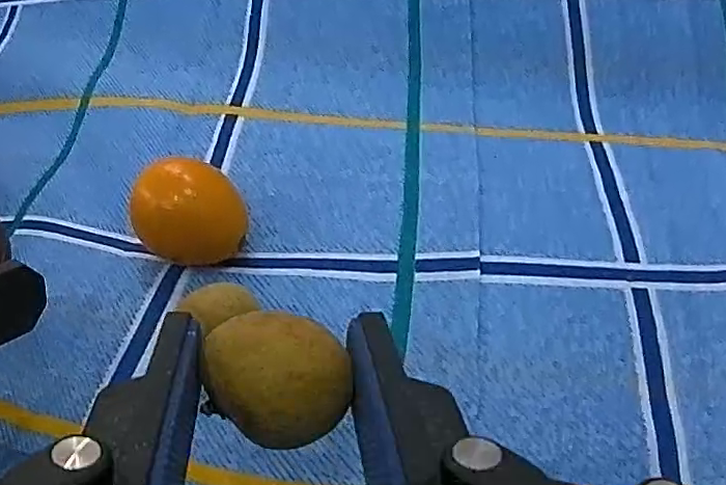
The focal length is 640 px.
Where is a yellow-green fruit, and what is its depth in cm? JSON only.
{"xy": [275, 372], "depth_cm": 10.4}
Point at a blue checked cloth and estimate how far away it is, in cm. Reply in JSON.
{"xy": [482, 133], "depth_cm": 24.7}
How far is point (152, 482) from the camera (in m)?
0.076
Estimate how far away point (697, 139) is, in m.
0.222
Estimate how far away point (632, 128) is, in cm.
23.5
